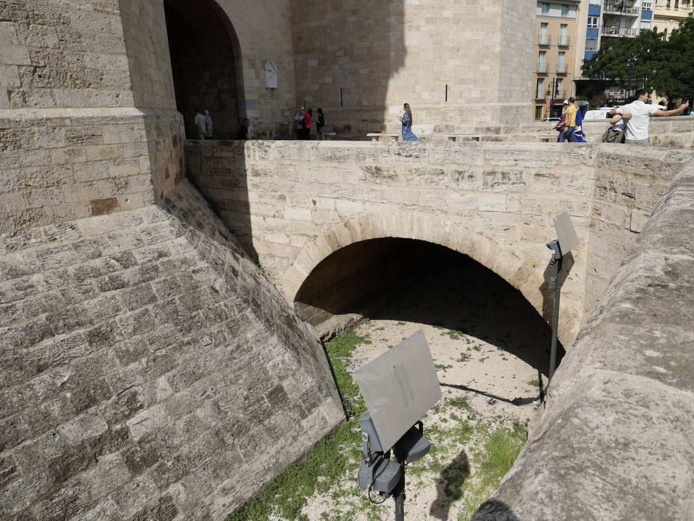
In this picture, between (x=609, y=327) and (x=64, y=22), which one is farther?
(x=64, y=22)

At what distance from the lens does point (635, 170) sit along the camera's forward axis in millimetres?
4681

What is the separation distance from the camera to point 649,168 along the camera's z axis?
454 cm

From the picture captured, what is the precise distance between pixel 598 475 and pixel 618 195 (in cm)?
459

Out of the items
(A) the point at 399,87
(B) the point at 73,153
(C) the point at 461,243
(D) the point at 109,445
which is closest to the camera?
(D) the point at 109,445

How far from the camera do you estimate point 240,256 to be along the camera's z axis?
754 centimetres

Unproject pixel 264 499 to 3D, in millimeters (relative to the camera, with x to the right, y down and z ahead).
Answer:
(-783, 2267, 4893)

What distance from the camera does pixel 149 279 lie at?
5272 mm

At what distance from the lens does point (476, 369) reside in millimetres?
7954

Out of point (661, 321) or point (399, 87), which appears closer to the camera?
point (661, 321)

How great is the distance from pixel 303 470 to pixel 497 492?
4.57 m

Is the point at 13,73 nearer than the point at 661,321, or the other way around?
the point at 661,321

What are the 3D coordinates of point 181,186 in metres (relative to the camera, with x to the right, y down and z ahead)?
(-2.43, -1.09, 7.57)

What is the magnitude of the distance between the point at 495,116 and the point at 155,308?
11090mm

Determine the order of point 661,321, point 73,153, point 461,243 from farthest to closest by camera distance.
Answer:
1. point 461,243
2. point 73,153
3. point 661,321

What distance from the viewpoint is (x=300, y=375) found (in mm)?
5802

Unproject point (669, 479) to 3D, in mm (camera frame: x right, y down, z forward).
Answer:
(624, 422, 978)

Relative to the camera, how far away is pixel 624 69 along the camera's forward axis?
3342 cm

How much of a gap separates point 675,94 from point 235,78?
28925mm

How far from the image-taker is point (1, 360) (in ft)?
13.6

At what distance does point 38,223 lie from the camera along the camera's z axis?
488cm

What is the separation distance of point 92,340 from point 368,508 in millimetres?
3079

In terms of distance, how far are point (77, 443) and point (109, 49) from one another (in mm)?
3744
